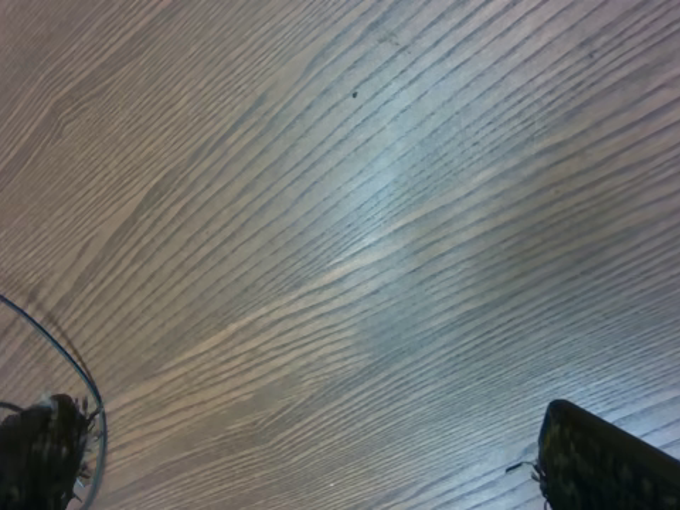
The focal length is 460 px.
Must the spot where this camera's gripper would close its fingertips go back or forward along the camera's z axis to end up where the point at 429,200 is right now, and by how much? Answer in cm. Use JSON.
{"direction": "forward", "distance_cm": 19.1}

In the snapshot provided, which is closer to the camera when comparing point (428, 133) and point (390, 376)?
point (428, 133)

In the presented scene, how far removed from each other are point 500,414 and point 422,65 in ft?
0.728

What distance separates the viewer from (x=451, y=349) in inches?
11.78

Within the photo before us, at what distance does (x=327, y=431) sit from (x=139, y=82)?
0.945 feet

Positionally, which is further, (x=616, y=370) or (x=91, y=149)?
(x=91, y=149)

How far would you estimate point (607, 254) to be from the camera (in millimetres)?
265

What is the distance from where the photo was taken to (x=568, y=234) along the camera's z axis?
0.268 m

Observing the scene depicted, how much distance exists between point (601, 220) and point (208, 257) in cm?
25.5

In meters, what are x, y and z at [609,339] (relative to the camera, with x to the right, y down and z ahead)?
(0.156, 0.049, 0.273)

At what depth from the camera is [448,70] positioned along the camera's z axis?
0.269 meters

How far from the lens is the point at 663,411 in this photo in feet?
0.894

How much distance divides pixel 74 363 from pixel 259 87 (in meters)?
0.290

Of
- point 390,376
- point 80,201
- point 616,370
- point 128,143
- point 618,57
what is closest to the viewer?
point 618,57

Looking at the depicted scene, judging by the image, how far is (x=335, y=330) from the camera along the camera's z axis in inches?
12.57

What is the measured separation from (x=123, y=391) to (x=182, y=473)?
0.280 ft

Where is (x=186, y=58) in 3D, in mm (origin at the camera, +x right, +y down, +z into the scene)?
(-107, -136, 312)

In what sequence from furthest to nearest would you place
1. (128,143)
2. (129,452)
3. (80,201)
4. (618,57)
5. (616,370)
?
(129,452) → (80,201) → (128,143) → (616,370) → (618,57)

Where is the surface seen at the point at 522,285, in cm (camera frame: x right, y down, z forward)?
(10.9, 1.8, 28.0)

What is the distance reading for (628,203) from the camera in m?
0.257

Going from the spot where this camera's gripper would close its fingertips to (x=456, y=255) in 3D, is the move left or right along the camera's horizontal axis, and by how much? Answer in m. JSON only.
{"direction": "right", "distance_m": 0.076}

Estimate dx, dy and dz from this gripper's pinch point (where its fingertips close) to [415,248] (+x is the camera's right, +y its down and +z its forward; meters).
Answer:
(0.052, -0.039, 0.199)

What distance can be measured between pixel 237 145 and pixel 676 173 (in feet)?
0.849

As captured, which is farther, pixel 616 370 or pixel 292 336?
pixel 292 336

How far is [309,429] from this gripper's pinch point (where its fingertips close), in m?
0.263

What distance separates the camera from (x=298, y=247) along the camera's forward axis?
315 mm

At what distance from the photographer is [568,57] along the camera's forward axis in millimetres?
252
